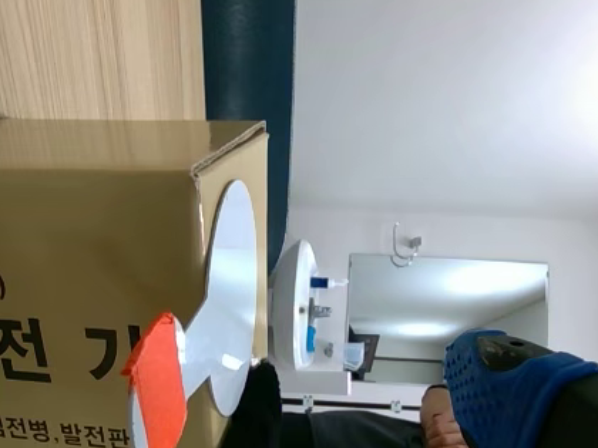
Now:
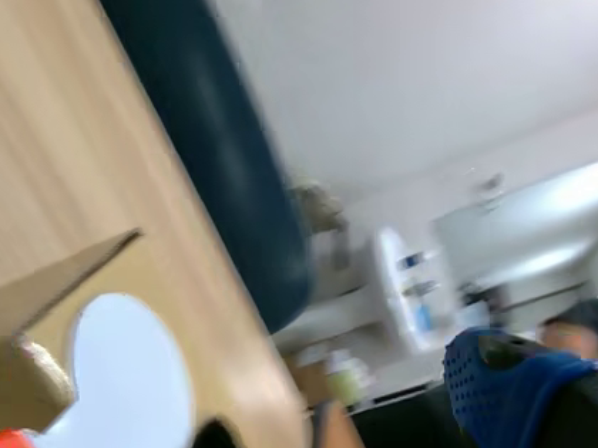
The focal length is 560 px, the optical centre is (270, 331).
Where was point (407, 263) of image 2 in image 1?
[313, 283]
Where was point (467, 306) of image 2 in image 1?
[350, 343]
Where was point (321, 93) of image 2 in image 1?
[302, 91]
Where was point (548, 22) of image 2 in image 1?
[515, 125]
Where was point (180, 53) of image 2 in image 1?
out of view
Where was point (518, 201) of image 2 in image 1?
[425, 267]
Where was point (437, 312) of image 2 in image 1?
[323, 337]
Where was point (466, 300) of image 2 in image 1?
[348, 337]
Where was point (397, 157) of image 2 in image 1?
[341, 183]
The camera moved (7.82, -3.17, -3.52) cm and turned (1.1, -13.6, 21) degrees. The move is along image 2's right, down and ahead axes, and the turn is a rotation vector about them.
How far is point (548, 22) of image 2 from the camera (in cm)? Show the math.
Match in image 1: (515, 125)
Lens distortion: too large to triangulate
Estimated depth ≈ 175.5 cm
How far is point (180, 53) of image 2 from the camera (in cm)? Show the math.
Match in image 1: out of view, so can't triangulate
Estimated depth ≈ 56.4 cm
